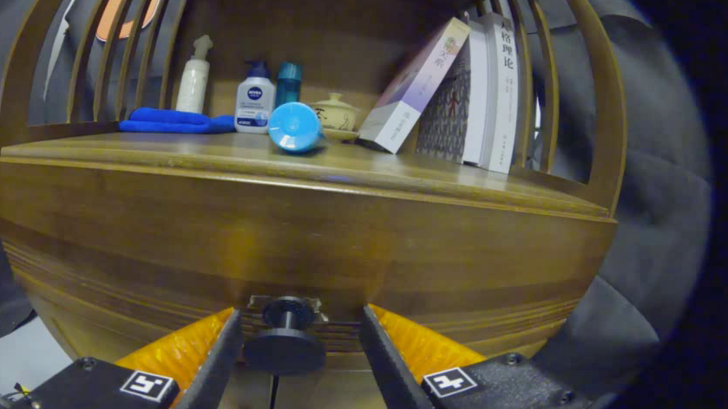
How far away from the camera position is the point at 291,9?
50.5 centimetres

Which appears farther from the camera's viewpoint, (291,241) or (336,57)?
(336,57)

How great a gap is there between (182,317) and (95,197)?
0.319 feet

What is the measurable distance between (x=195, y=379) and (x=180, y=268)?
75mm

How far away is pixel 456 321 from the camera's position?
171mm

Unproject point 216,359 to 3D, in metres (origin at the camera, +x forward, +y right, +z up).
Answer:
(0.083, -0.054, -0.072)

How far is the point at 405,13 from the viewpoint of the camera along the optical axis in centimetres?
50.7

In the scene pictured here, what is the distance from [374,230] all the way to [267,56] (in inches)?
24.53

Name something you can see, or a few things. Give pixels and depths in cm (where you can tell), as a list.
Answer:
- shut drawer (293, 249): 12.7 cm
- cluttered counter (449, 179)
- knob (285, 335)

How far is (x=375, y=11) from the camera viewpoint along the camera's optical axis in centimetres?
51.7

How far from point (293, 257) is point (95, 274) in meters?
0.134

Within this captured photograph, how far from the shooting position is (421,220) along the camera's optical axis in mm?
136

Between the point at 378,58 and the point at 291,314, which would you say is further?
the point at 378,58

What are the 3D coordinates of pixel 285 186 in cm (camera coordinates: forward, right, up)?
(11.7, -3.4, 0.9)

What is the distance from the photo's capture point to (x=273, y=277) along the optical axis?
0.131m

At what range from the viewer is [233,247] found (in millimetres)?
121

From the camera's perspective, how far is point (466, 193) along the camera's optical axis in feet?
0.462
